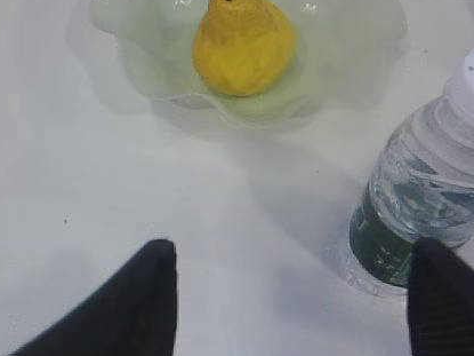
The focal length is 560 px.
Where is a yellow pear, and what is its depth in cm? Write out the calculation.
Location: (244, 37)
Edges: (201, 23), (287, 66)
Size in pixels = √((287 - 201)² + (66 - 23)²) = 96 px
Real size ≈ 6.7 cm
Distance from the camera = focal length × real size / size in pixels = 560 × 6.7 / 96 = 39.1 cm
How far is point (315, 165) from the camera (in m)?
0.390
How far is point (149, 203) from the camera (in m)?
0.362
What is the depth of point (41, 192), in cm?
35.9
